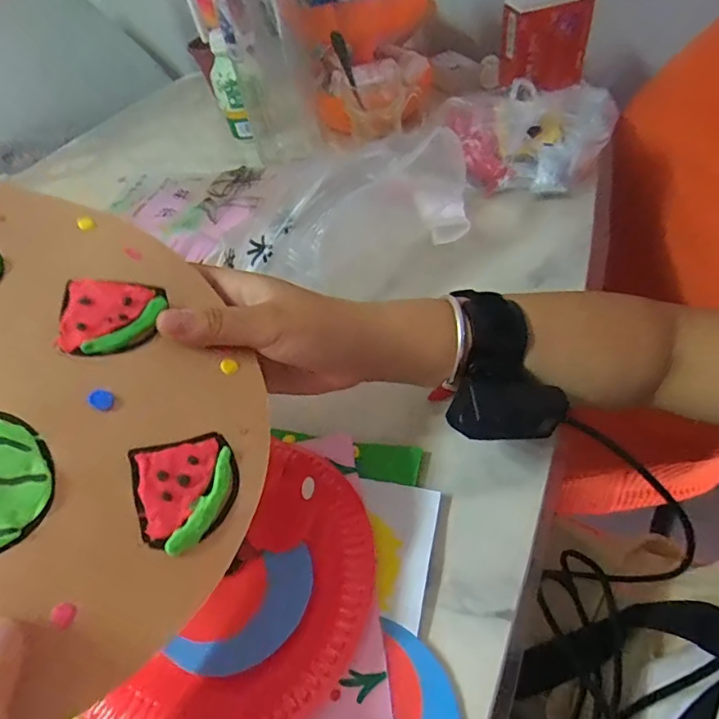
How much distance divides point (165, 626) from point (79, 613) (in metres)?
0.03

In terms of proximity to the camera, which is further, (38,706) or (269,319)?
(269,319)

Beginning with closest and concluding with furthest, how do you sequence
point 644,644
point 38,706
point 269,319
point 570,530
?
point 38,706
point 269,319
point 644,644
point 570,530

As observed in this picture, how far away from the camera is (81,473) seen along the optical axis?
0.651 feet

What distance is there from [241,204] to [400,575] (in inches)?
15.41

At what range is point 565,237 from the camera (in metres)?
0.49

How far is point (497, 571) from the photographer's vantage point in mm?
286

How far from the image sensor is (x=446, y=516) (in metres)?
0.31

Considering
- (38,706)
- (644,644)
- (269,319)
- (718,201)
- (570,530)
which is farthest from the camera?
(718,201)

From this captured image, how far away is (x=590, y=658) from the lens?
15.16 inches

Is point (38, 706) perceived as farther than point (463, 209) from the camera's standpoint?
No

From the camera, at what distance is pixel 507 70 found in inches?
27.58

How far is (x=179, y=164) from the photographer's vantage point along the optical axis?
0.70 meters

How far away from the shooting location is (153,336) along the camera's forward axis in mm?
239

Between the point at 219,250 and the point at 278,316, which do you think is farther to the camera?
the point at 219,250

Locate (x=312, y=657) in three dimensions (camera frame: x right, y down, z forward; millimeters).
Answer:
(-24, 152, 253)

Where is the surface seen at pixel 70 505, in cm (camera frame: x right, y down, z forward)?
(-11.2, 5.6, 19.1)

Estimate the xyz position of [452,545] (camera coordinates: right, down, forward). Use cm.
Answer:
(5.6, 11.3, 30.0)

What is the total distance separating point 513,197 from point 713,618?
1.356 feet

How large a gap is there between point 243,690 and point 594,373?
10.50 inches

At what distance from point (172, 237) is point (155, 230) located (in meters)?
0.03

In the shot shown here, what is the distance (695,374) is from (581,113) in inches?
13.68

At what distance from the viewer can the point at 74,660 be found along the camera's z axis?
6.73 inches
